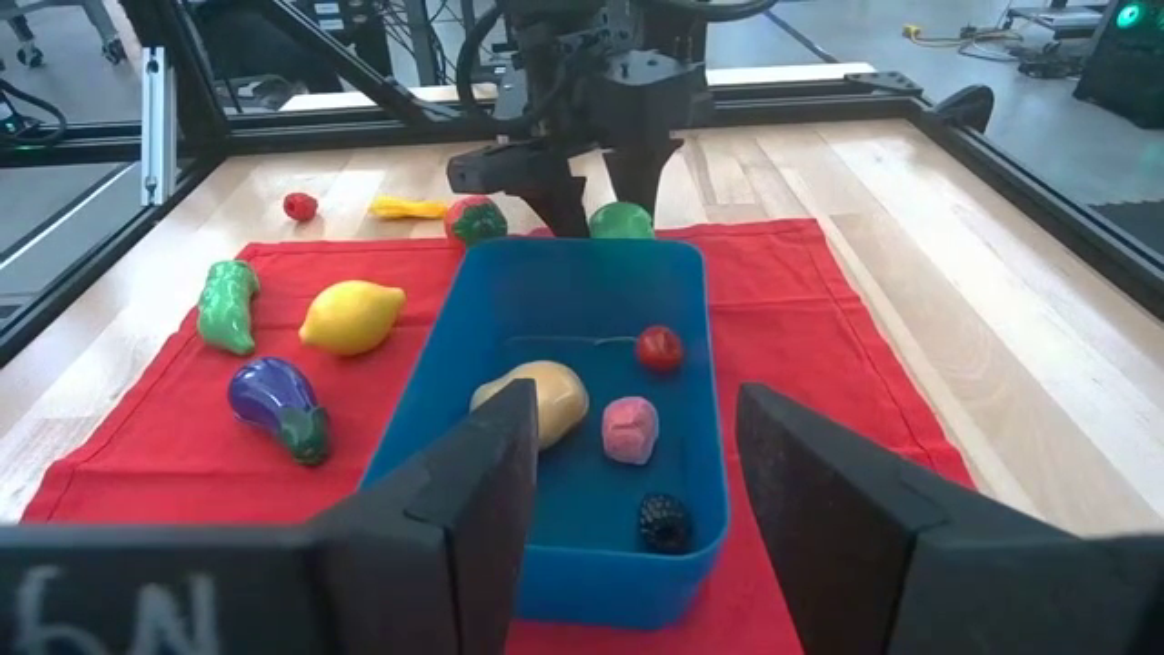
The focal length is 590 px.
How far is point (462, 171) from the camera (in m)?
0.347
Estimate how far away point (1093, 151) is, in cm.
237.9
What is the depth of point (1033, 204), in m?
0.439
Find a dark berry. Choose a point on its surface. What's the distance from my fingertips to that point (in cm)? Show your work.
Where the fingertips would meet: at (638, 425), depth ~ 10.9 cm
Dark berry: at (664, 521), depth ~ 24.3 cm
Forward = object depth - fingertip depth = 24.3 - 10.9 = 13.4 cm
Right of the fingertips ~ 2.4 cm
Down from the fingertips ~ 6.3 cm
Total distance = sqrt(forward**2 + right**2 + down**2) = sqrt(13.4**2 + 2.4**2 + 6.3**2) = 15.0 cm
